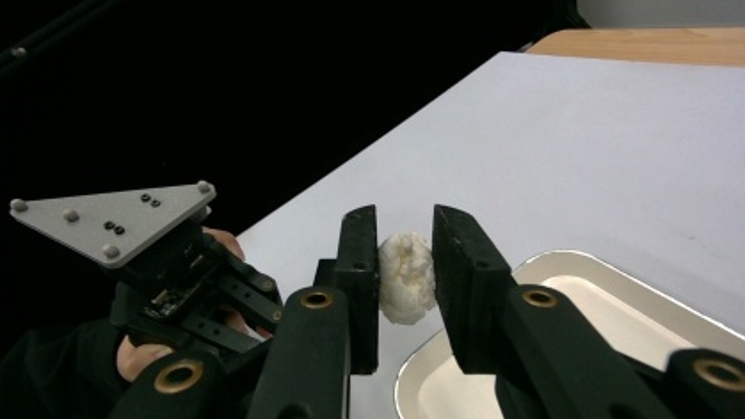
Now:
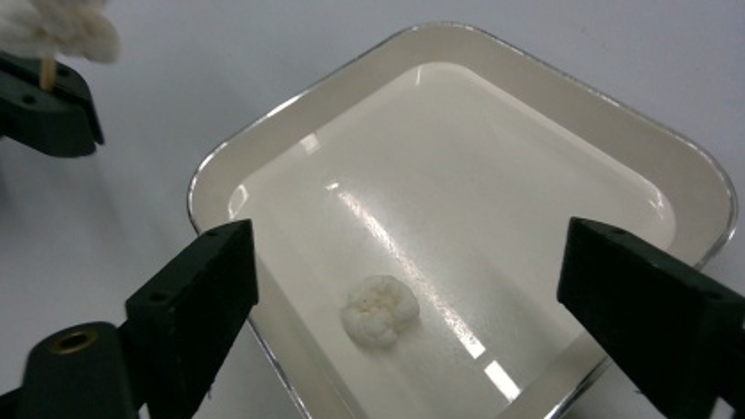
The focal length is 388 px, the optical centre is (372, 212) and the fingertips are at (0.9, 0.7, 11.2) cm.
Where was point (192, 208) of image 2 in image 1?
[397, 400]
